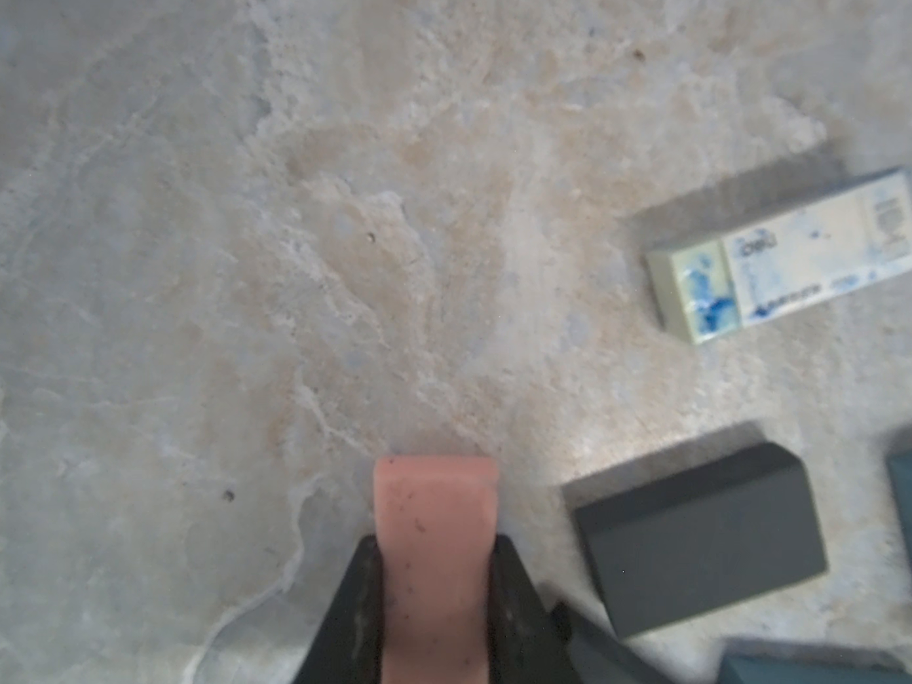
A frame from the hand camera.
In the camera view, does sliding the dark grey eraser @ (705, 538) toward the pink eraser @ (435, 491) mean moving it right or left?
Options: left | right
left
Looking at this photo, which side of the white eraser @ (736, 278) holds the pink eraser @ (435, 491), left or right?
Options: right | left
left
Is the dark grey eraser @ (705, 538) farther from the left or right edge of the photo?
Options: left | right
left
